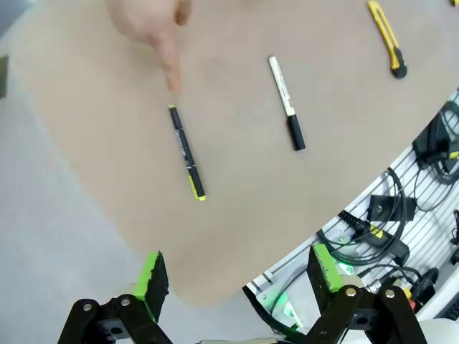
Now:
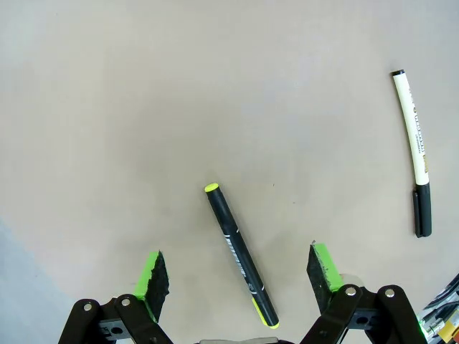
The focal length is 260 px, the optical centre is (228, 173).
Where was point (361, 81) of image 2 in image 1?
[248, 61]
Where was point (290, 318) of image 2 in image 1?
[213, 198]
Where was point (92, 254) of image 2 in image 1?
[102, 147]
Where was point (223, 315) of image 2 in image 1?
[171, 190]
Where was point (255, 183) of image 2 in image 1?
[192, 107]
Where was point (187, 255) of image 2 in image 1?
[155, 145]
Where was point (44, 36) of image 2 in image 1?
[96, 34]
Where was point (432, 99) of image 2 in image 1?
[297, 70]
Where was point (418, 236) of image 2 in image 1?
[295, 149]
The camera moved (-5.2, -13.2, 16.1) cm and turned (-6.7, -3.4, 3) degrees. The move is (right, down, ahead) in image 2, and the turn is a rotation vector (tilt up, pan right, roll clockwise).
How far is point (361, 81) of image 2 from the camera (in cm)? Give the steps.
Same point in image 1: (248, 61)
Lens distortion: too large to triangulate
Estimated depth ~ 15.2 cm
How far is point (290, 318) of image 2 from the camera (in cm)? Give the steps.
Same point in image 1: (213, 198)
Lens distortion: too large to triangulate
Estimated depth ~ 19.5 cm
